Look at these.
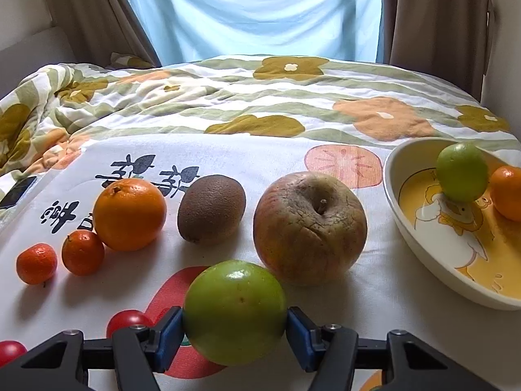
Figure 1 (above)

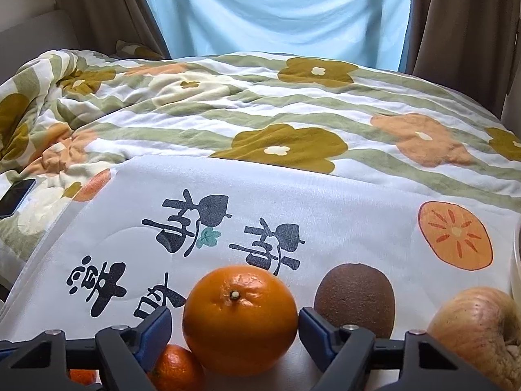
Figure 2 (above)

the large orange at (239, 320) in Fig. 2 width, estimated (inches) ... 1.9
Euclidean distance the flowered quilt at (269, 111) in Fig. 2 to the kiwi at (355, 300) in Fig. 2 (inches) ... 27.7
